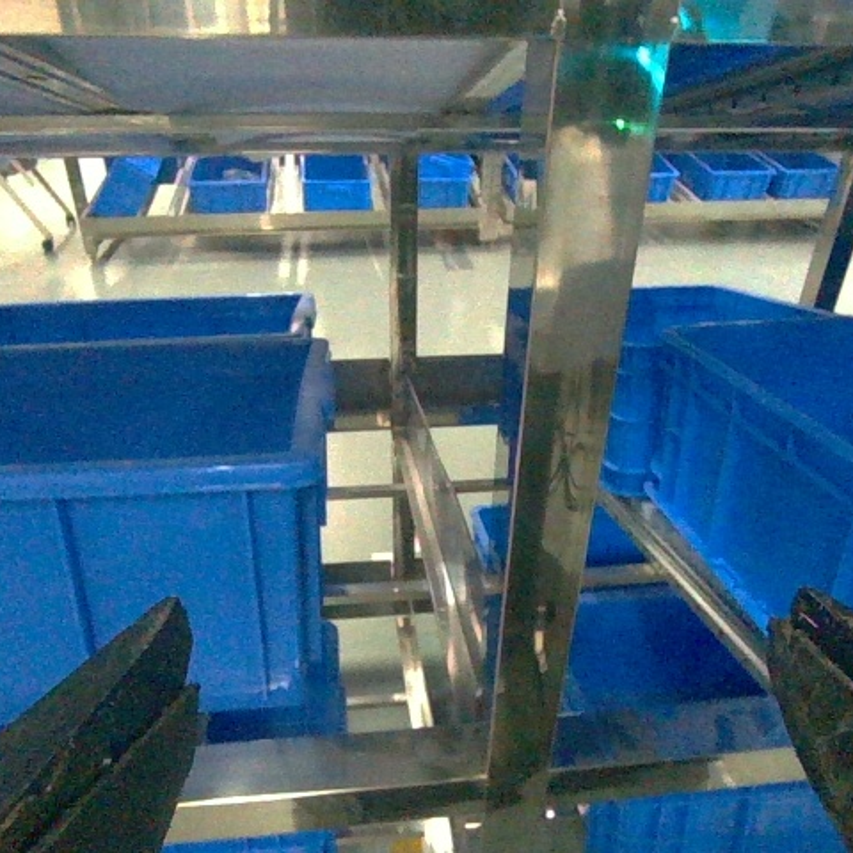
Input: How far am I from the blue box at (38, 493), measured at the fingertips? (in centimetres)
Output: 33.7
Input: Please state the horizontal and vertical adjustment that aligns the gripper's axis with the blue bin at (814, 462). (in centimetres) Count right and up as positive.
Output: 23.3, -16.5
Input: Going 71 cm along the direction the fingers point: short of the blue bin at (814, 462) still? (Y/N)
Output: N
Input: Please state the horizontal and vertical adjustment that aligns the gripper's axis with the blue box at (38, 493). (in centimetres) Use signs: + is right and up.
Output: -20.6, -13.7
